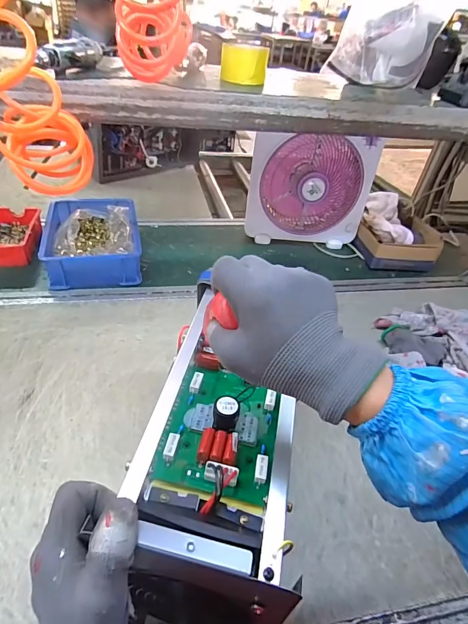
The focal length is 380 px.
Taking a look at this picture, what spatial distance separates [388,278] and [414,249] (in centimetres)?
9.6

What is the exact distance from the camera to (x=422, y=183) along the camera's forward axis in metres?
1.275

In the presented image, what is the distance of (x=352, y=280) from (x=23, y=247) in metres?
0.829

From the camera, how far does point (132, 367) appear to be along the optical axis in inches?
26.57

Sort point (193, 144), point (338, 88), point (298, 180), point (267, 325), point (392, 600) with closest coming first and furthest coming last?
point (267, 325)
point (392, 600)
point (338, 88)
point (298, 180)
point (193, 144)

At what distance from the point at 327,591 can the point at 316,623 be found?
3.6 centimetres

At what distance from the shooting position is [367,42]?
59.9cm

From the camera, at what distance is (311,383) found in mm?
253

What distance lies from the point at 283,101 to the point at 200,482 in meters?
0.647

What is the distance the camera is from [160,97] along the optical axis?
2.090ft

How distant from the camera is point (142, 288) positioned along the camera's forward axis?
89.0 centimetres

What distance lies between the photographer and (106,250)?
876mm

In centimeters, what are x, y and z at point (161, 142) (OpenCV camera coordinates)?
(-27.8, -64.2, 142.8)

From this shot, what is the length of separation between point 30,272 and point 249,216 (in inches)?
23.24

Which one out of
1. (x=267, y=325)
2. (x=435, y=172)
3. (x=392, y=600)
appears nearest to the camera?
(x=267, y=325)

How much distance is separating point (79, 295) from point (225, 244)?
1.411ft

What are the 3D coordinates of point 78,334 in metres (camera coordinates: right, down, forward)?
(-0.304, 0.045, 0.724)

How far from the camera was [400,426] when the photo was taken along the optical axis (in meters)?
0.234

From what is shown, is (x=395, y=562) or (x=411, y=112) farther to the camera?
(x=411, y=112)

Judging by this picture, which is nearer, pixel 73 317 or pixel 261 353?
pixel 261 353

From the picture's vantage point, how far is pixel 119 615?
227mm

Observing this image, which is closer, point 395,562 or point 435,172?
point 395,562

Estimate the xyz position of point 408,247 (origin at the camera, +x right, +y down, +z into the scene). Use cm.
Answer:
(46.4, -17.1, 102.5)
